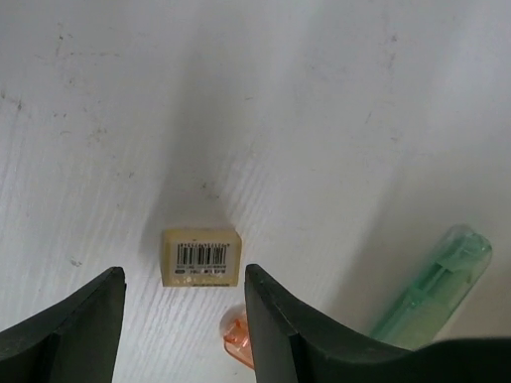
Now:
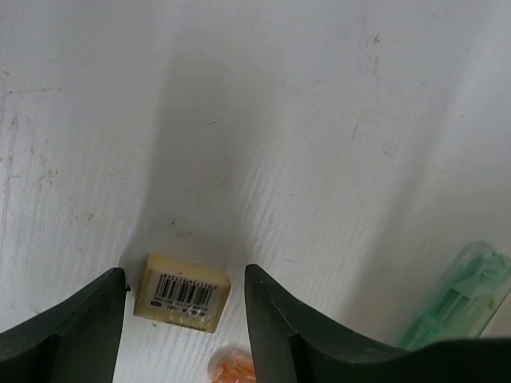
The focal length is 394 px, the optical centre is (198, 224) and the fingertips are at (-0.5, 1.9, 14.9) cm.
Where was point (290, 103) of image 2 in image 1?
[316, 87]
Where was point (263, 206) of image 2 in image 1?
[284, 178]
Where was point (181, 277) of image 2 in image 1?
[195, 243]
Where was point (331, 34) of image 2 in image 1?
[357, 29]
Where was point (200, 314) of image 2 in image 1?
[221, 271]
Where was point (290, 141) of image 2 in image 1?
[313, 121]
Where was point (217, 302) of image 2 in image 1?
[234, 256]
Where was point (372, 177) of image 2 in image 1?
[379, 159]
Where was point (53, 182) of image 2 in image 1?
[100, 140]
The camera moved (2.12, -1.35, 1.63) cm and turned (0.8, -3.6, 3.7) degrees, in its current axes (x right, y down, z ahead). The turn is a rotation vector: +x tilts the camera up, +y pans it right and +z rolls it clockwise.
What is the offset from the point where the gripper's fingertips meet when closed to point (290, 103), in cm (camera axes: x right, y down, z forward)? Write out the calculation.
Same point in image 1: (316, 87)
Lens distortion: small
With the camera's turn undone = (316, 87) rotated by (-0.8, 3.6, -3.7) degrees = (334, 82)
Parallax in x = 334 - 290 = 44 px
Pixels from centre = 334 - 198 = 136 px
Depth = (focal length · move right - pixels from centre · move ahead) / parallax = (394 · 2.12 - 136 · 1.63) / 44 = (835.28 - 221.68) / 44 = 613.6 / 44 = 13.9 cm
Right of the camera = (x - centre x) · depth / focal length = (290 - 198) · 13.9 / 394 = 3.2 cm
Down from the camera = (y - centre y) · depth / focal length = (103 - 224) · 13.9 / 394 = -4.3 cm
From the fingertips = (right, down, depth) - fingertips = (3.2, -4.3, 13.9) - (-0.5, 1.9, 14.9) = (3.7, -6.2, -1.0) cm
Is that point where the fingertips would close? no
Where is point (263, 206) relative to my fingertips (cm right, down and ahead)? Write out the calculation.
Same point in image 1: (284, 178)
Lens distortion: small
With the camera's turn undone = (284, 178) rotated by (-0.8, 3.6, -3.7) degrees = (307, 177)
Parallax in x = 307 - 263 = 44 px
Pixels from centre = 307 - 198 = 109 px
Depth = (focal length · move right - pixels from centre · move ahead) / parallax = (394 · 2.12 - 109 · 1.63) / 44 = (835.28 - 177.67) / 44 = 657.61 / 44 = 14.9 cm
Right of the camera = (x - centre x) · depth / focal length = (263 - 198) · 14.9 / 394 = 2.5 cm
Down from the camera = (y - centre y) · depth / focal length = (206 - 224) · 14.9 / 394 = -0.7 cm
From the fingertips = (right, down, depth) - fingertips = (2.5, -0.7, 14.9) - (-0.5, 1.9, 14.9) = (3.0, -2.6, 0.0) cm
Is that point where the fingertips would close? no
